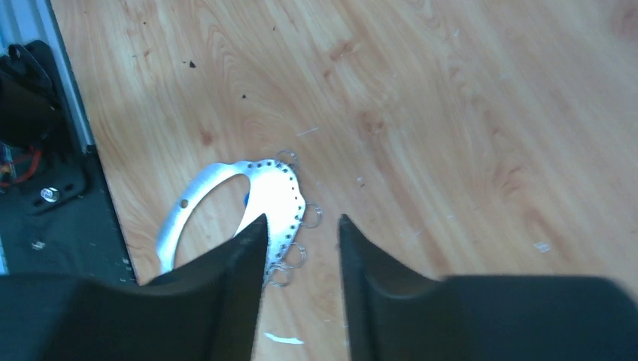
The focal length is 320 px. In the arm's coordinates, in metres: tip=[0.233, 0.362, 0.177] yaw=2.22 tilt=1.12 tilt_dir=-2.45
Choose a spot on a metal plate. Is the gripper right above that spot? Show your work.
Metal plate: at (275, 201)
Where the gripper would land: (323, 241)
Offset right in the picture ≈ -0.046 m
Offset up in the picture ≈ 0.039 m
Picture right, in the arm's axes = (cos(yaw), sin(yaw)) = (cos(2.22), sin(2.22)) = (-0.605, 0.797)
Picture up, in the arm's axes = (-sin(yaw), cos(yaw)) = (-0.797, -0.605)
Move = offset right × picture right + offset up × picture up = -0.046 × (-0.605, 0.797) + 0.039 × (-0.797, -0.605) = (-0.003, -0.060) m
Target = tip + move = (0.233, 0.362) + (-0.003, -0.060) = (0.230, 0.302) m
Length of the move = √((-0.003)² + (-0.060)²) = 0.060 m
Lined up (within 0.02 m)? 0.060 ≥ 0.02, so no
